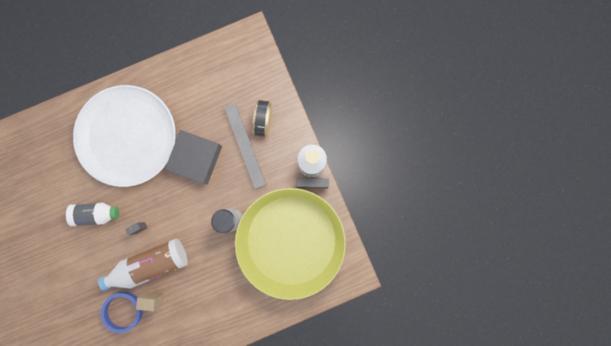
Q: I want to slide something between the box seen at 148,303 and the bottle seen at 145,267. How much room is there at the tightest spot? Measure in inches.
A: 1.0 inches
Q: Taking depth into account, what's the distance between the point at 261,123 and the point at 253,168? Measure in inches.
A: 4.6 inches
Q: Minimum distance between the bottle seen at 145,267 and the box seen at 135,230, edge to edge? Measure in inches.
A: 1.9 inches
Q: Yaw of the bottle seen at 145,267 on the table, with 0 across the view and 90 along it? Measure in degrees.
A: 22°
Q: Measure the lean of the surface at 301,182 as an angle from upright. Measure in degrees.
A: 89°
